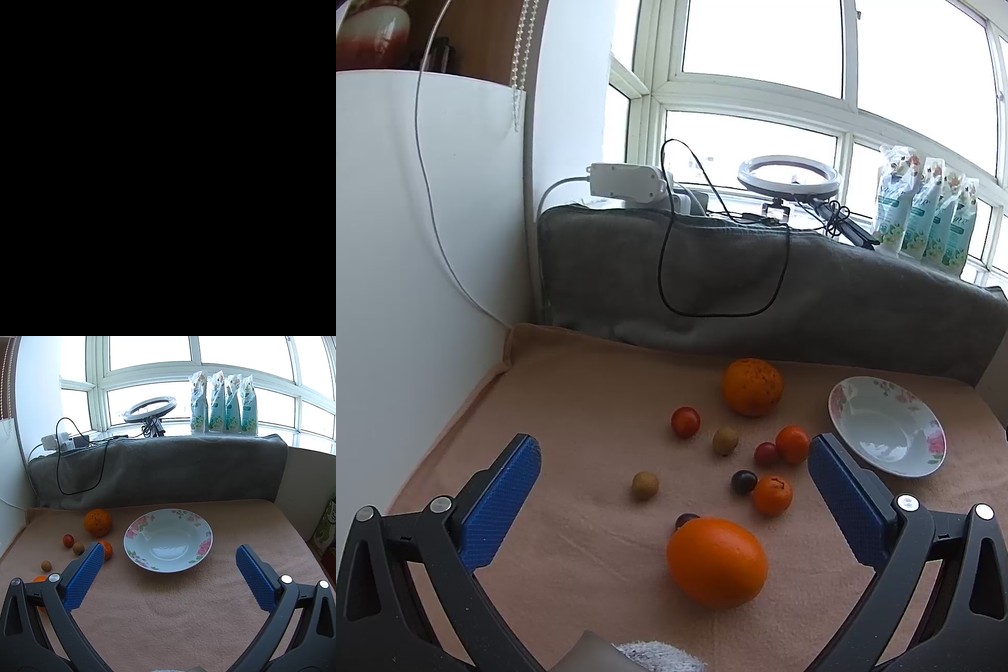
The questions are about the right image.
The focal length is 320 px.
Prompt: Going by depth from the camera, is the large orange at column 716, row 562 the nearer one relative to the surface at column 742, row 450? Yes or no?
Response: Yes

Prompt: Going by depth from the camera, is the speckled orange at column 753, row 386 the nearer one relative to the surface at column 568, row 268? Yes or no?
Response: Yes

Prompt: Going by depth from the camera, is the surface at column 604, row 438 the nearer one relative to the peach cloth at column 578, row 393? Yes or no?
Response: Yes

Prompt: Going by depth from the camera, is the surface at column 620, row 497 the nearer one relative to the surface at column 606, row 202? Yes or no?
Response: Yes

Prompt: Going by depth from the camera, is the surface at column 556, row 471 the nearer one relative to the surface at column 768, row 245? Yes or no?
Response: Yes

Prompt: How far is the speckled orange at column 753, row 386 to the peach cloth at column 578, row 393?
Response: Straight line: 8.2 inches.

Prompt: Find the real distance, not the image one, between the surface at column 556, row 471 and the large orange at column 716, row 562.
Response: About 7.0 inches, straight-line.

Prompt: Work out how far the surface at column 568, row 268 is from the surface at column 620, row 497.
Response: It comes to 12.2 inches.

